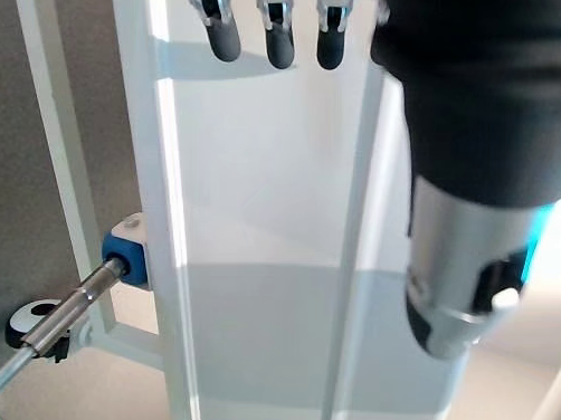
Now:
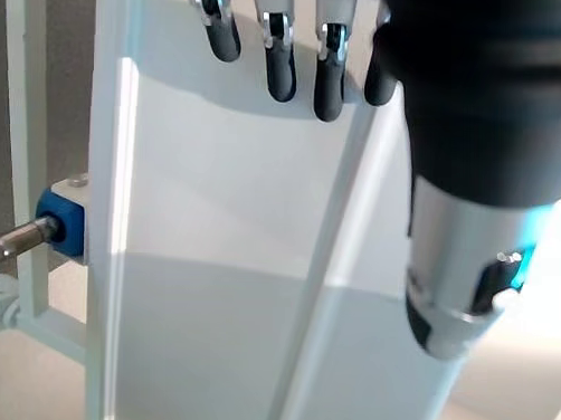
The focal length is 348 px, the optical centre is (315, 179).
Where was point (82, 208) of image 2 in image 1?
[139, 244]
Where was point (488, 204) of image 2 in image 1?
on the gripper
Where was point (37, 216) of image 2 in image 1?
[104, 259]
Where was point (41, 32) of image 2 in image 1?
[65, 88]
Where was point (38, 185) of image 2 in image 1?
[88, 222]
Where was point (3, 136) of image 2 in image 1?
[46, 181]
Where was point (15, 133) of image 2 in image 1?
[60, 180]
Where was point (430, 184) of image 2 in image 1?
on the gripper
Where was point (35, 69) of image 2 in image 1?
[66, 122]
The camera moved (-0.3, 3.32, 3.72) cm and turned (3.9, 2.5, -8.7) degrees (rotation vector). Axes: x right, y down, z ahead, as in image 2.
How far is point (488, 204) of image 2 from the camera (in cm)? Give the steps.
Same point in image 1: it moves with the camera, so can't triangulate
Depth ≈ 5.8 cm
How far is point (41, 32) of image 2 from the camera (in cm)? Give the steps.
Same point in image 1: (65, 88)
Lens distortion: small
Corrected for the turn = (65, 88) rotated by (-3.9, -2.5, 8.7) degrees = (62, 72)
Shift in y = 72 - 32 = 40 px
Pixels from centre = 72 - 179 = -107 px
Depth = (focal length * move down - pixels from centre * move ahead) / shift = (348 * 3.32 - (-107) * 3.72) / 40 = (1155.36 - (-398.04)) / 40 = 1553.4 / 40 = 38.8 cm
